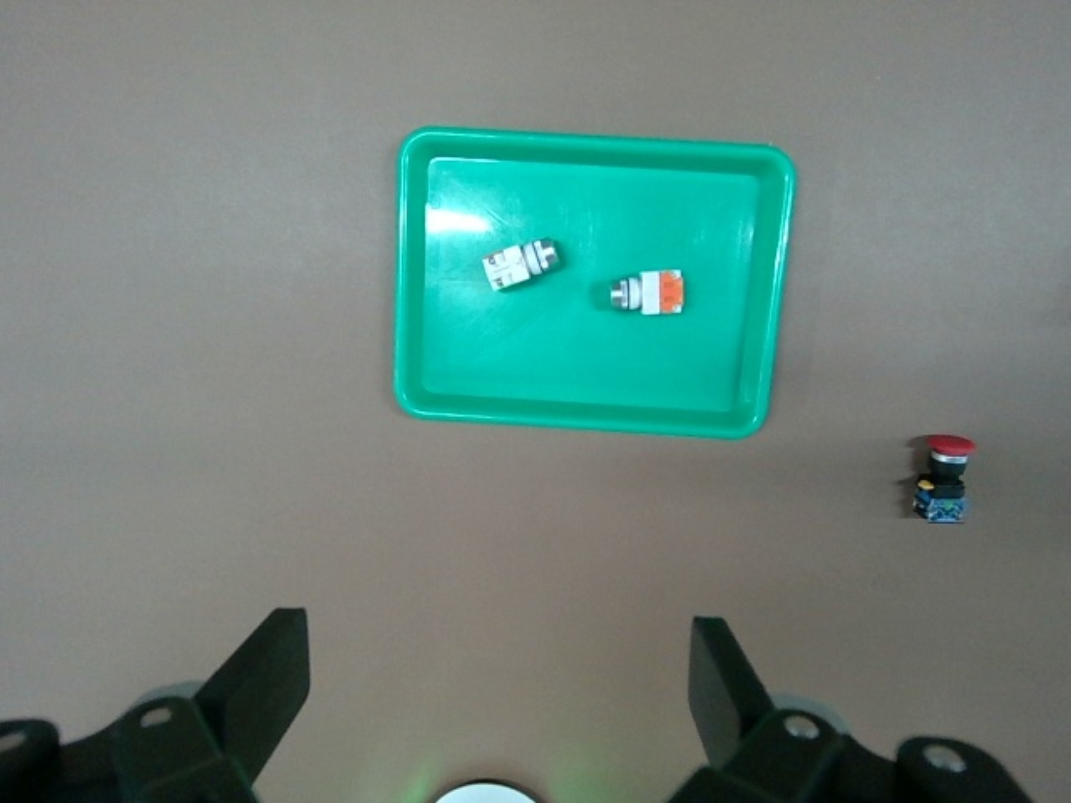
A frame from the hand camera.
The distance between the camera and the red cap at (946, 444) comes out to 585 millimeters.
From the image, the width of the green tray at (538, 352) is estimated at 334 millimeters.
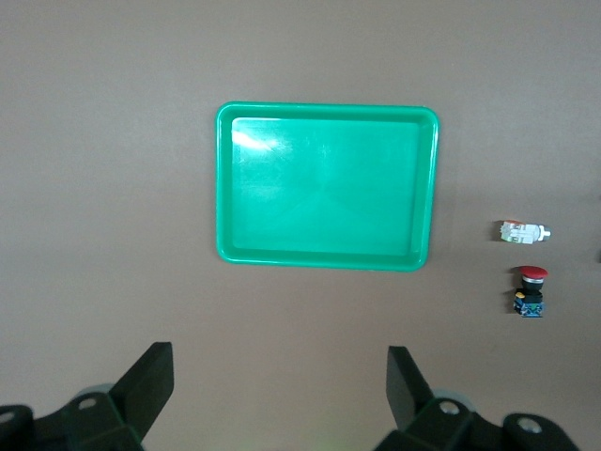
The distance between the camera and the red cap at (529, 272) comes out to 575 millimeters.
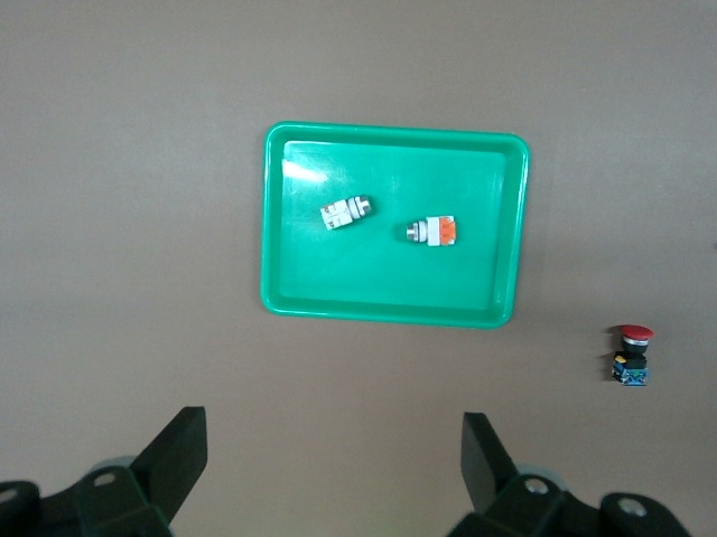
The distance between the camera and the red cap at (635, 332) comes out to 578 millimeters.
